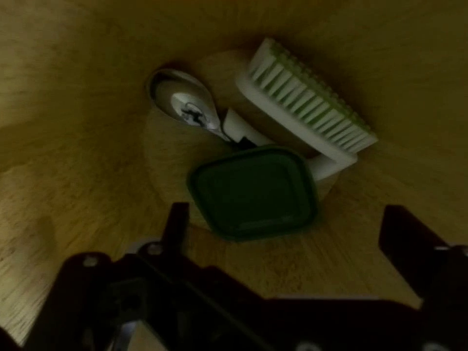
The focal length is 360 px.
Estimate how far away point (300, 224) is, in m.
0.285
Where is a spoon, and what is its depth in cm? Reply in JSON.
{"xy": [187, 99], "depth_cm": 23.6}
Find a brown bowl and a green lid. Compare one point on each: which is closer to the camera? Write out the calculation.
Brown bowl: pixel (39, 146), depth ≈ 17.6 cm
Green lid: pixel (255, 195), depth ≈ 27.4 cm
Compare the depths: 17.6 < 27.4
Closer to the camera: brown bowl
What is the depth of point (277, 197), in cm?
27.5
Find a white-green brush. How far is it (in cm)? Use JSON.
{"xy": [304, 104], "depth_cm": 22.5}
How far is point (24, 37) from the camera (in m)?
0.117
